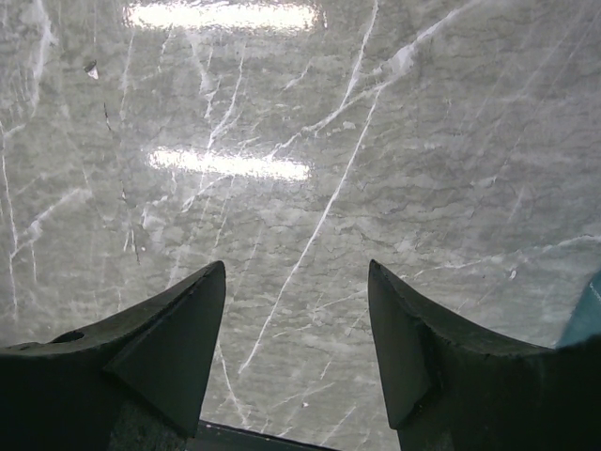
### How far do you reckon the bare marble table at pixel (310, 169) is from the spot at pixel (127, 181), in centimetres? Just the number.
16.7

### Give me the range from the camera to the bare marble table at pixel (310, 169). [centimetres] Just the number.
28.5

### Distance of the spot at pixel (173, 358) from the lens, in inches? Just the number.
3.6

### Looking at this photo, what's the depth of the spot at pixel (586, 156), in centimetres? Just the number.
24.1

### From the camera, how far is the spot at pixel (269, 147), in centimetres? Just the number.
28.4

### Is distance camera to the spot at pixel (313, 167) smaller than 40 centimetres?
yep

